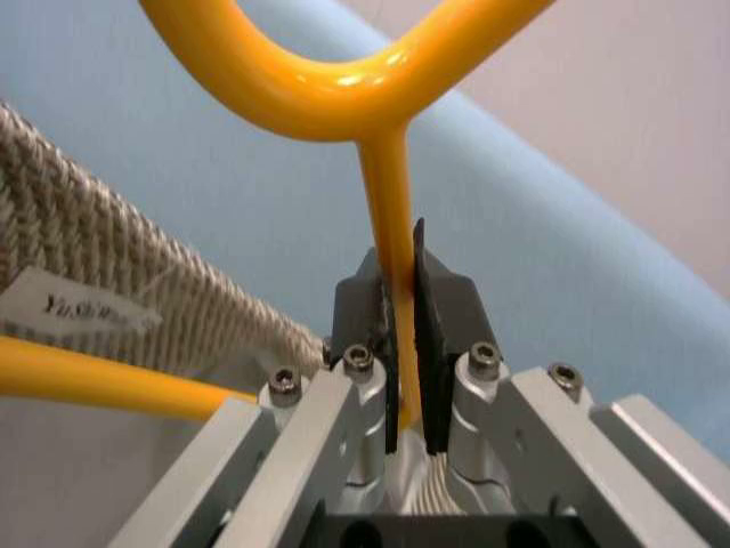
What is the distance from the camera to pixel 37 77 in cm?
59.7

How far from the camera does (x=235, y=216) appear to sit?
1.877ft

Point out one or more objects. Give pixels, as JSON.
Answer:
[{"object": "white label", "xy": [69, 307]}]

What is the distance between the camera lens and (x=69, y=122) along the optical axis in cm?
60.6

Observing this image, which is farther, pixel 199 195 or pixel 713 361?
pixel 199 195

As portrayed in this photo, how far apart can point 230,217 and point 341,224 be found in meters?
0.181

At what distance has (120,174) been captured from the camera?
605mm

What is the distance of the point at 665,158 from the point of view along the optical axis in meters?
0.503

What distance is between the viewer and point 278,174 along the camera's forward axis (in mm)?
538

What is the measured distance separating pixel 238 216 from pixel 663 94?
61.0 cm

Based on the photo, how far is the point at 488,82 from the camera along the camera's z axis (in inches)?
21.31

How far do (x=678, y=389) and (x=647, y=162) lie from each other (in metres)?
0.234

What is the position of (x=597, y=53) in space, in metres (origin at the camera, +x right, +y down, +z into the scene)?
(0.320, -0.228, 0.495)

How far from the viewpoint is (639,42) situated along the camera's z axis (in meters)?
0.478

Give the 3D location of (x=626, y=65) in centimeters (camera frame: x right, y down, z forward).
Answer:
(35.6, -21.2, 48.9)

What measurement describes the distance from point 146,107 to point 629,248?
2.275 ft
